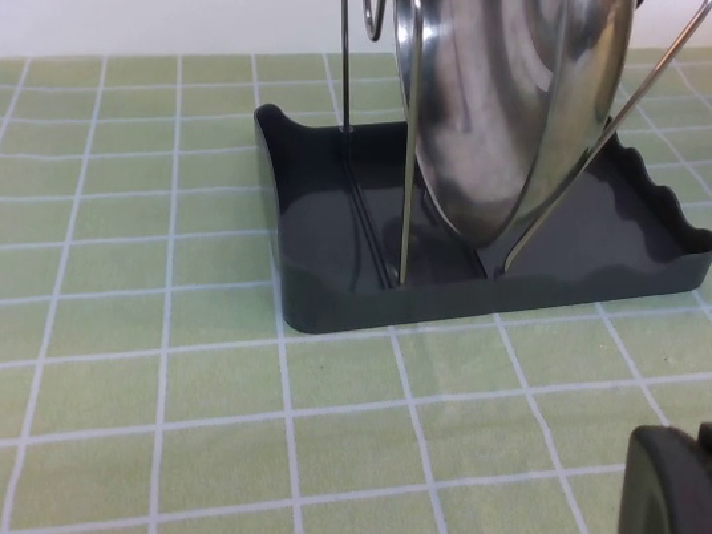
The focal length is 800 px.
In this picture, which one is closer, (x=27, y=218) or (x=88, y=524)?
(x=88, y=524)

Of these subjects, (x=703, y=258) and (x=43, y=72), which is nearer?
(x=703, y=258)

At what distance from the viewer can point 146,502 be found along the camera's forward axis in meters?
0.30

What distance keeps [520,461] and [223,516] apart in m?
0.12

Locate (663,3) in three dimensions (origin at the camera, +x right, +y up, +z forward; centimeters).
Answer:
(24.5, 21.0, 64.3)

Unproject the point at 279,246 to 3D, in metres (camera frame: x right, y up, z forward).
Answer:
(-0.035, 0.010, 0.373)

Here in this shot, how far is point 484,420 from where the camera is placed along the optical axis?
13.08 inches

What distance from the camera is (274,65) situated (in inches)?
23.91

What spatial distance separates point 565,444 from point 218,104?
0.35 metres

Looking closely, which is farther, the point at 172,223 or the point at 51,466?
the point at 172,223

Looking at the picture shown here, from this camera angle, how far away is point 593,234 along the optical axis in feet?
1.46

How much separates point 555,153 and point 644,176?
203mm

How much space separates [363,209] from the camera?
0.46m

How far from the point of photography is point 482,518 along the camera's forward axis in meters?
0.29

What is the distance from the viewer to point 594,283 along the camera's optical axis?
0.39m

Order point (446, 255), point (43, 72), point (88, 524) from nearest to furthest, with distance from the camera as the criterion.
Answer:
point (88, 524) → point (446, 255) → point (43, 72)

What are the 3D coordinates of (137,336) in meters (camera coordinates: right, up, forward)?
(-0.099, -0.032, 0.368)

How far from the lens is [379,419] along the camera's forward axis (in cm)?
33.2

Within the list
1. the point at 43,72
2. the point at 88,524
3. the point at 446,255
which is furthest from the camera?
the point at 43,72

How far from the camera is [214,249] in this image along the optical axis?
42.3cm

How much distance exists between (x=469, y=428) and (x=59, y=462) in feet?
0.53

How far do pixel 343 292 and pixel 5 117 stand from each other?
0.982 feet

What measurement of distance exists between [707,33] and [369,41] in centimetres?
28.0
